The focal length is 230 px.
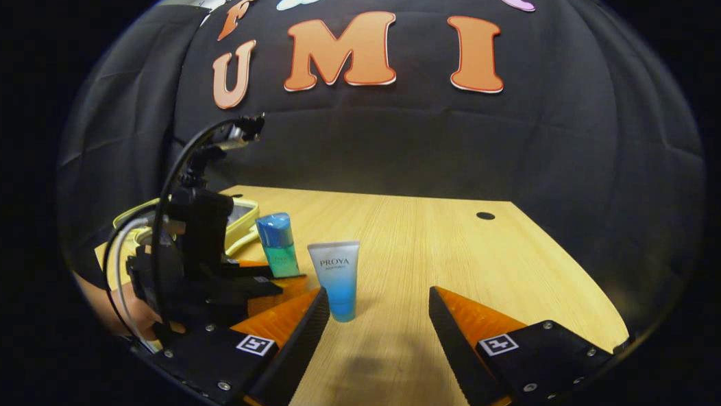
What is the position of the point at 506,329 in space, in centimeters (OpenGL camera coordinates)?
(7.1, -7.4, -7.4)

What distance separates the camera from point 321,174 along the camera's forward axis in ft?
2.351

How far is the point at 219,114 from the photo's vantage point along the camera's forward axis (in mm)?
686

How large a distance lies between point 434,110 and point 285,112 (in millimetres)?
459

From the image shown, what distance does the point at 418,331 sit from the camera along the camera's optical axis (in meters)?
0.218

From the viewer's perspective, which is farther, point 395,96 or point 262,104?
point 262,104

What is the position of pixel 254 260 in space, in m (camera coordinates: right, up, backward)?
(-0.198, -0.121, -0.363)

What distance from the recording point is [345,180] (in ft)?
2.311

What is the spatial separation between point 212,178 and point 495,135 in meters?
1.130

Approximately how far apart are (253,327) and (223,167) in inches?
36.42

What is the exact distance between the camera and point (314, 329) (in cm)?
11.2

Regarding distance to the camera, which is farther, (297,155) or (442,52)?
(297,155)

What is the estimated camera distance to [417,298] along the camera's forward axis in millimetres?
276

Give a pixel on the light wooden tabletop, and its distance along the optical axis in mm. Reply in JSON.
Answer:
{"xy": [457, 263], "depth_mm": 345}

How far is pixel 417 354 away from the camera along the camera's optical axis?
18.4cm

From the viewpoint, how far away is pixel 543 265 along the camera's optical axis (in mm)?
290

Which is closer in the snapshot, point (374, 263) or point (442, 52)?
point (374, 263)

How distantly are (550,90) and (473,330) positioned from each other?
2.388 ft

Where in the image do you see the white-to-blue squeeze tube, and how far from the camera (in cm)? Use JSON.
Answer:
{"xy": [337, 277], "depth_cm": 20.3}
